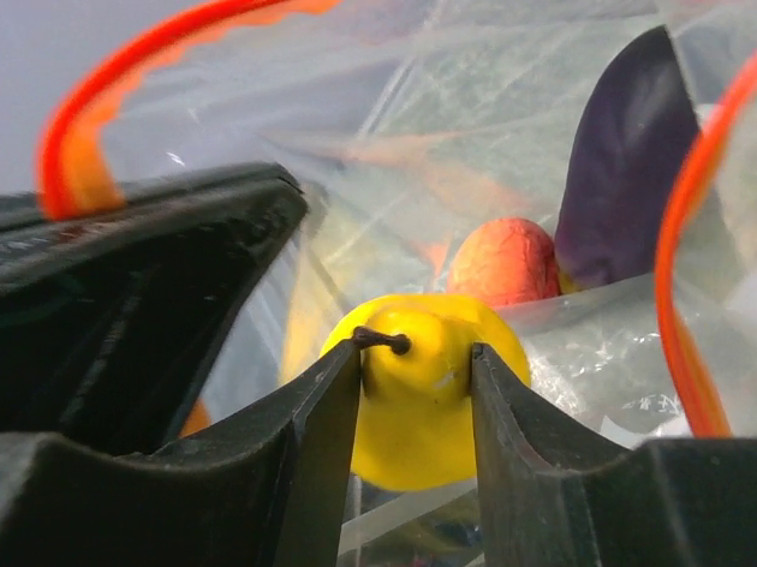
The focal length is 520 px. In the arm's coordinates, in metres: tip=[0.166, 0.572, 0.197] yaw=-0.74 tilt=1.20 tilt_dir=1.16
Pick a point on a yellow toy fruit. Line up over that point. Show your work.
Yellow toy fruit: pixel (421, 397)
Where the gripper would land: (414, 351)
Offset right in the picture ~ 0.008 m
Offset up in the picture ~ -0.013 m
Picture right, in the arm's axes = (cos(yaw), sin(yaw)) = (cos(-0.74), sin(-0.74)) = (0.738, -0.674)
Picture up, in the arm's axes = (-sin(yaw), cos(yaw)) = (0.674, 0.738)
Move = offset right * picture right + offset up * picture up = 0.008 * (0.738, -0.674) + (-0.013) * (0.674, 0.738) = (-0.003, -0.015) m
Target = tip + move = (0.166, 0.572) + (-0.003, -0.015) = (0.163, 0.557) m
Length of the move = sqrt((-0.003)**2 + (-0.015)**2) = 0.015 m
Lined up already (within 0.02 m)? 0.015 < 0.02, so yes
